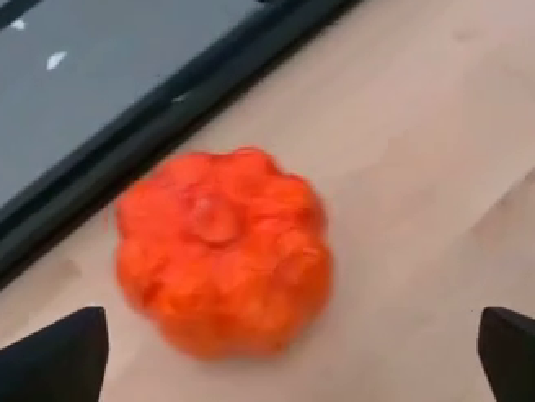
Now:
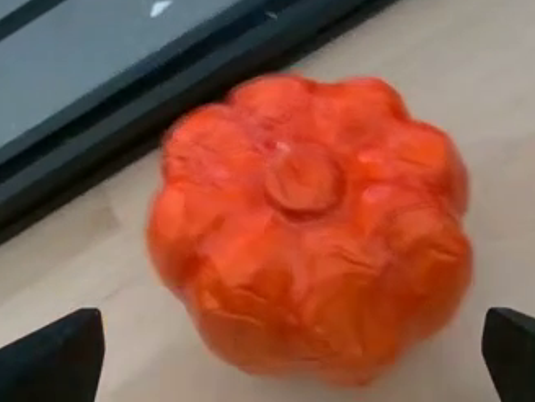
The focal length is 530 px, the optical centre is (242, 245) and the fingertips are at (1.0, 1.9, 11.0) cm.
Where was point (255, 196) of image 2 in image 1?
[187, 237]
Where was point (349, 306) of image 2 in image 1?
[258, 298]
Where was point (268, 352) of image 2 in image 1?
[211, 337]
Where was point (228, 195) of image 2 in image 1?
[169, 239]
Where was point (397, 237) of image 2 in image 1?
[281, 250]
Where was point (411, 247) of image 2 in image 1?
[291, 255]
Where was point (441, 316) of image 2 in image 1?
[321, 297]
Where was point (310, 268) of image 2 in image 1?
[230, 278]
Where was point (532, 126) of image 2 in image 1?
[369, 159]
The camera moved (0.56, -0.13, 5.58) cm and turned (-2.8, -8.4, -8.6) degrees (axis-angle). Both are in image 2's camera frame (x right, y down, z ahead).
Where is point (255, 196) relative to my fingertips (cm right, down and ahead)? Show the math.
In image 1: (187, 237)
Lens distortion: small, but there's too little parallax to triangulate reliably
Estimated depth ≈ 10.7 cm
Right of the camera = (x - centre x) × depth / focal length = (255 - 242) × 10.7 / 530 = 0.3 cm
Down from the camera = (y - centre y) × depth / focal length = (196 - 245) × 10.7 / 530 = -1.0 cm
From the fingertips = (right, down, depth) - fingertips = (0.3, -1.0, 10.7) - (1.0, 1.9, 11.0) = (-0.7, -2.9, -0.3) cm
Would the fingertips close on that exact spot? no
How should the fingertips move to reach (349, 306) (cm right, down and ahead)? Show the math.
In image 1: (258, 298)
Lens distortion: small
Without the rotation = (258, 298) rotated by (2.8, 8.4, 8.6) degrees = (330, 280)
Parallax in y = 280 - 306 = -26 px
Pixels from centre = 280 - 245 = 35 px
Depth = (focal length × move down - pixels from centre × move ahead) / parallax = (530 × (-0.13) - 35 × 5.58) / (-26) = (-68.9 - 195.3) / (-26) = -264.2 / (-26) = 10.2 cm
Right of the camera = (x - centre x) × depth / focal length = (349 - 242) × 10.2 / 530 = 2.1 cm
Down from the camera = (y - centre y) × depth / focal length = (306 - 245) × 10.2 / 530 = 1.2 cm
From the fingertips = (right, down, depth) - fingertips = (2.1, 1.2, 10.2) - (1.0, 1.9, 11.0) = (1.1, -0.7, -0.8) cm
Would the fingertips close on that exact spot? yes
